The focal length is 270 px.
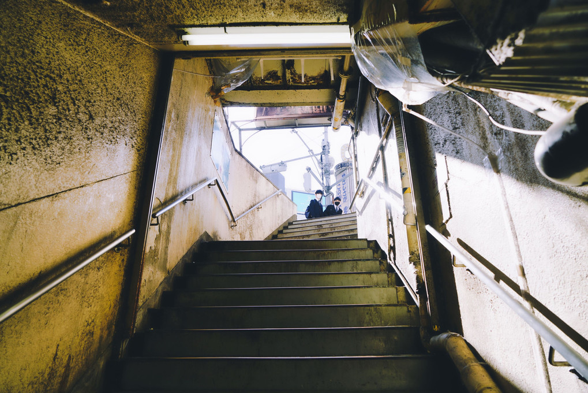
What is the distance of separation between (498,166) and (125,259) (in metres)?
2.38

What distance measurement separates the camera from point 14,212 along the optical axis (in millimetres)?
1173

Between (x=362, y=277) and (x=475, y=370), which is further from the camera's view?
(x=362, y=277)

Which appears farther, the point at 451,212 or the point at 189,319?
the point at 189,319

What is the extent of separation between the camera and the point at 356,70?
405 cm

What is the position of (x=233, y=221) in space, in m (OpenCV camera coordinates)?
(-1.08, 0.44, 4.73)

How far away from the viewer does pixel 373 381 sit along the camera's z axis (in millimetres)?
1636

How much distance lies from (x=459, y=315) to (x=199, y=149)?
10.3 ft

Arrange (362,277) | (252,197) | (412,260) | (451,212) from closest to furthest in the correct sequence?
(451,212)
(412,260)
(362,277)
(252,197)

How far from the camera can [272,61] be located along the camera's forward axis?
408 centimetres

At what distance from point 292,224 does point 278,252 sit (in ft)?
14.1

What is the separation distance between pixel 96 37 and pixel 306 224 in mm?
5551

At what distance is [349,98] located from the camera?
4723 mm

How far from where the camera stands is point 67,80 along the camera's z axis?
1488mm

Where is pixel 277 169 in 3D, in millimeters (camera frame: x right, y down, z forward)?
(-1131, -1918, 18562)

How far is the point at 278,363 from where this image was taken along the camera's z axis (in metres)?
1.69

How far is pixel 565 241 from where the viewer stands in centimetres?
93

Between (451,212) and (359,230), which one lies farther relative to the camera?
(359,230)

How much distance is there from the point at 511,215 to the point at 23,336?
2.30 meters

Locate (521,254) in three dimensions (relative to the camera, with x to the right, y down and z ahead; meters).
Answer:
(0.98, 0.25, 1.14)

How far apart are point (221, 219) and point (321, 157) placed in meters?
10.8

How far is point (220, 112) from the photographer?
457 centimetres

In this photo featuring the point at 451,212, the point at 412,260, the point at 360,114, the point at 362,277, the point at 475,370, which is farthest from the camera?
the point at 360,114
